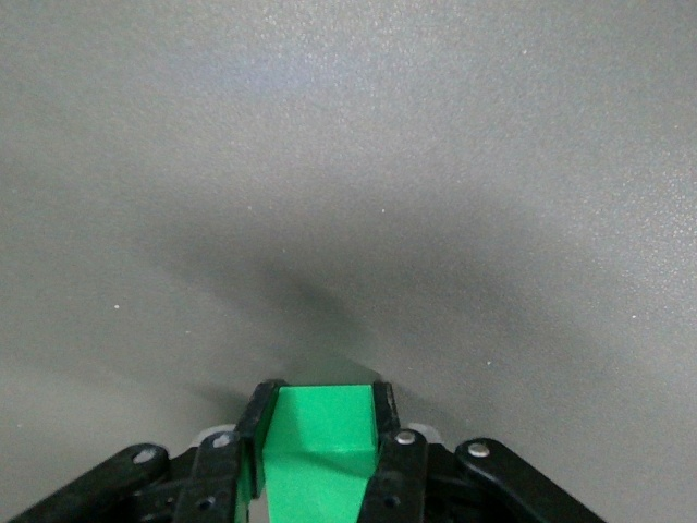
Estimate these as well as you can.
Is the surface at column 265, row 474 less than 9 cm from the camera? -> no
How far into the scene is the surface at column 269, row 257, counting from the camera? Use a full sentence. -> Relative to the camera, the surface at column 269, row 257 sits at a depth of 14.4 cm.
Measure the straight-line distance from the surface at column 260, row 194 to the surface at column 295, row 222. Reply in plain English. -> Straight-line distance, the surface at column 260, row 194 to the surface at column 295, row 222: 1.4 cm.
